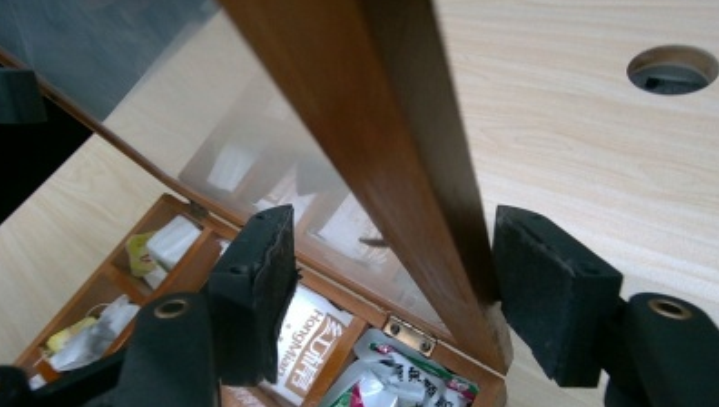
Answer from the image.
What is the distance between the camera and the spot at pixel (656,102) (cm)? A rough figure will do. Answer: The spot at pixel (656,102) appears at a camera distance of 26 cm.
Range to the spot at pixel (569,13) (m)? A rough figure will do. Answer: The distance between the lens and the spot at pixel (569,13) is 0.33 m.
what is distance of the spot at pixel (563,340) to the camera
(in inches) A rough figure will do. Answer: Looking through the camera, the spot at pixel (563,340) is about 3 in away.
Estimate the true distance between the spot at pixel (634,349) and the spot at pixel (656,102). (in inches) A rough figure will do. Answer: Going straight from the spot at pixel (634,349) to the spot at pixel (656,102) covers 10 in.
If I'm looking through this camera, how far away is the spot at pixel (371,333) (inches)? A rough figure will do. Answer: The spot at pixel (371,333) has a depth from the camera of 7 in.
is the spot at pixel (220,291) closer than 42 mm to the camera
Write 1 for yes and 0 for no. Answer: 0
